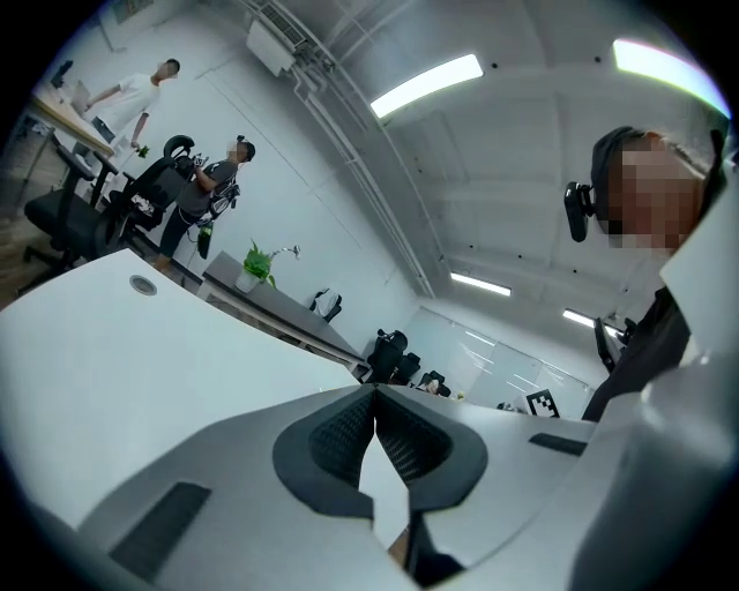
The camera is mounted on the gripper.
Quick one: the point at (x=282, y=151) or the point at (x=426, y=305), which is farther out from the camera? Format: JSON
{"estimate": "point at (x=426, y=305)"}

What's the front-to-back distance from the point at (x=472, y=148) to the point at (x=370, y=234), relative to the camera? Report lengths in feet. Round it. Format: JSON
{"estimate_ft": 5}

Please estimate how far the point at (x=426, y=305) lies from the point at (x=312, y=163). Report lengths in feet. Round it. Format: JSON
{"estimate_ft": 14}

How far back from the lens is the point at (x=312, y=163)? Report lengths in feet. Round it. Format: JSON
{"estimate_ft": 8}

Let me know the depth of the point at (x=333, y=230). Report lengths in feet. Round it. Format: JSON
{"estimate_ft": 10}

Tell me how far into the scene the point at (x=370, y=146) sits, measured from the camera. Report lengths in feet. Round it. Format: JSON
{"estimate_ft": 8}

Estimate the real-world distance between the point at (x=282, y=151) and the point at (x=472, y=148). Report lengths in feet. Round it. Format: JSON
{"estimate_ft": 10}

